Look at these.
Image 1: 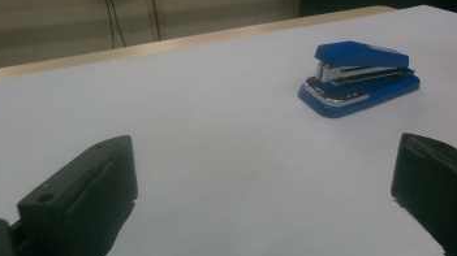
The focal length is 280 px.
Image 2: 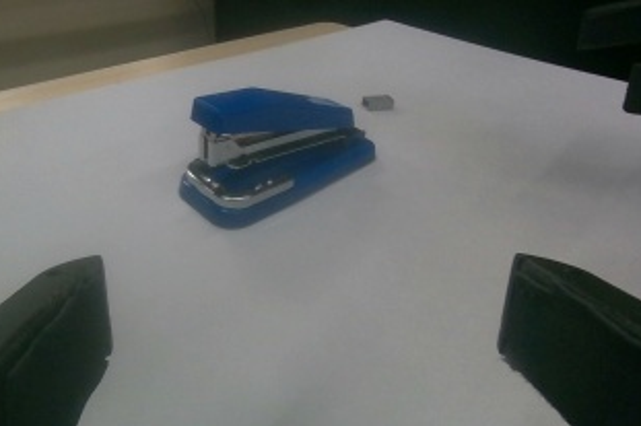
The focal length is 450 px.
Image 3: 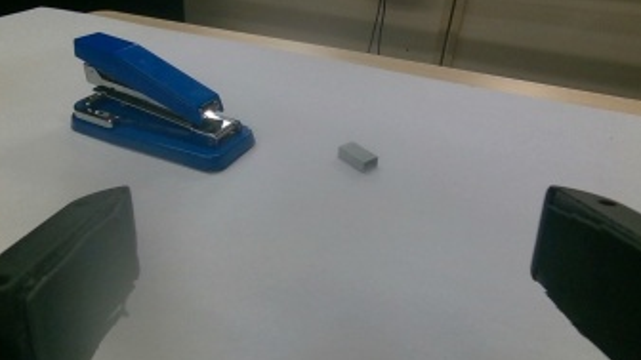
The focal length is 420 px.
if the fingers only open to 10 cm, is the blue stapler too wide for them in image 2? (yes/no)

No.

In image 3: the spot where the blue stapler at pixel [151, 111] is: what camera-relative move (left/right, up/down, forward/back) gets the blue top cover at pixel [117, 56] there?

2.0 cm to the right, then 3.5 cm down, then 0.7 cm forward.

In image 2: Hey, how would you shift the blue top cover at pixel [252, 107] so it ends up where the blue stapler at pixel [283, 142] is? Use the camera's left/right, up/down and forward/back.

1.8 cm to the right, then 1.0 cm down, then 3.4 cm forward.

